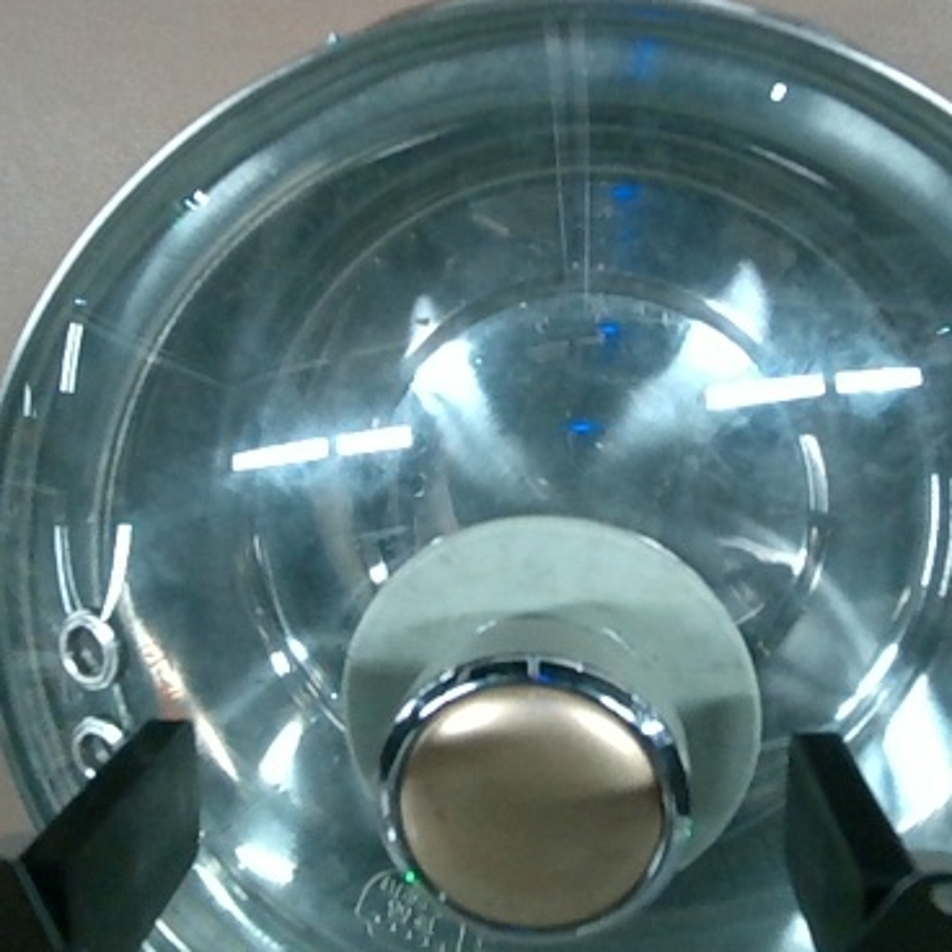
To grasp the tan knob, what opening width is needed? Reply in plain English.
Looks like 3.7 cm.

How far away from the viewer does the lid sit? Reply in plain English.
About 19.8 cm from the camera.

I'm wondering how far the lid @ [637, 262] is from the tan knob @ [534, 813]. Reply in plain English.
They're about 10.5 cm apart.

